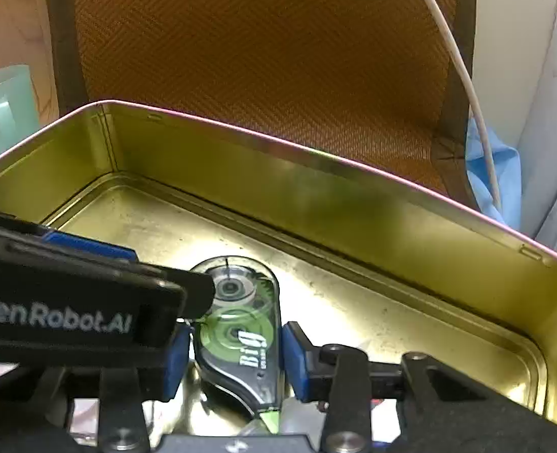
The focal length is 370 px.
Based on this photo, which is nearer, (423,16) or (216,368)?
(216,368)

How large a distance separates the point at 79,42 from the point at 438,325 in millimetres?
336

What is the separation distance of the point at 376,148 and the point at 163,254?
8.07 inches

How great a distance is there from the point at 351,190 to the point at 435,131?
186mm

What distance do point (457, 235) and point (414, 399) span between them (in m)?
0.101

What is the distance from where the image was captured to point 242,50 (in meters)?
0.268

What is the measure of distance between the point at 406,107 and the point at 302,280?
18.7cm

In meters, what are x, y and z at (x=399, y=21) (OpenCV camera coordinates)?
(0.094, -0.152, 0.244)

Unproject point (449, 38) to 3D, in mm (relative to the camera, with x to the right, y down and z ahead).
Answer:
(110, -116, 198)

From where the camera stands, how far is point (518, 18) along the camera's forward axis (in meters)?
0.253

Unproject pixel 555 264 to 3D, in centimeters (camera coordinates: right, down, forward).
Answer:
(12.0, 1.4, 13.0)

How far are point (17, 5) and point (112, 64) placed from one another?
0.144 m

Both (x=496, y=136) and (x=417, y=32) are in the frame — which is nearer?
(x=417, y=32)

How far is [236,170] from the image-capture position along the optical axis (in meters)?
0.196

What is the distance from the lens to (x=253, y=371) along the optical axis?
0.399 feet

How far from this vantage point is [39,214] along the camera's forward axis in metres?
0.197

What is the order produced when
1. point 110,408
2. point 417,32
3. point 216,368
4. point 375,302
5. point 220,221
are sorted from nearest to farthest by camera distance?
point 110,408 → point 216,368 → point 375,302 → point 220,221 → point 417,32

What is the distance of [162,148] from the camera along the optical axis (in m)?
0.210

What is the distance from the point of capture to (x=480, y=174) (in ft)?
1.014

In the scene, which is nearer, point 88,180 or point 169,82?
point 88,180

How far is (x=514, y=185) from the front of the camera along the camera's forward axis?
0.979 ft

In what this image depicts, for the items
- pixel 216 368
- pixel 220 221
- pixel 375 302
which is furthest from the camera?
pixel 220 221

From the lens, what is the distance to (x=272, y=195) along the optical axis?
0.197 meters
